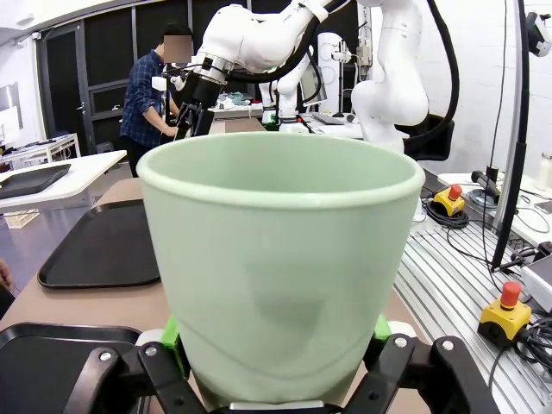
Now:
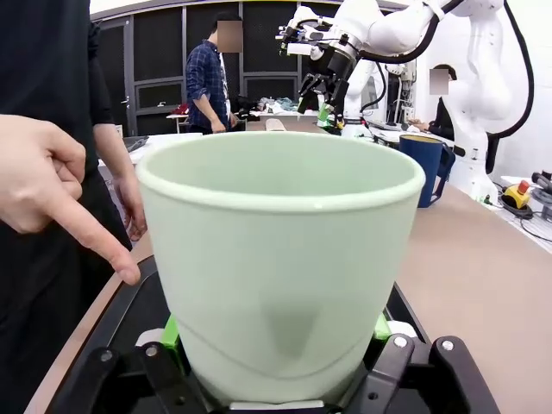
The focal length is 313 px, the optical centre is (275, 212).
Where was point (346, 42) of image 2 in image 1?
[209, 66]
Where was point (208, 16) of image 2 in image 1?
[158, 16]
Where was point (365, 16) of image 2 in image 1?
[233, 32]
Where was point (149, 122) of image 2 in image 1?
[105, 126]
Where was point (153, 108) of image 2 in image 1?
[108, 112]
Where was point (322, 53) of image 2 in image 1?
[184, 82]
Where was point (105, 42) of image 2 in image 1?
[58, 50]
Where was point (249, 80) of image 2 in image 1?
hidden
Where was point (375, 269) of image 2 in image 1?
on the gripper
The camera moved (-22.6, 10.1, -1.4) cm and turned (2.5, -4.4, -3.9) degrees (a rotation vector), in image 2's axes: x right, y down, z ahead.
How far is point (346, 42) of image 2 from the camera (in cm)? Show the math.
In image 1: (209, 66)
Lens distortion: too large to triangulate
Depth ≈ 61.5 cm
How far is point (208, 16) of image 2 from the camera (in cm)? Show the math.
In image 1: (158, 16)
Lens distortion: too large to triangulate
Depth ≈ 382.1 cm
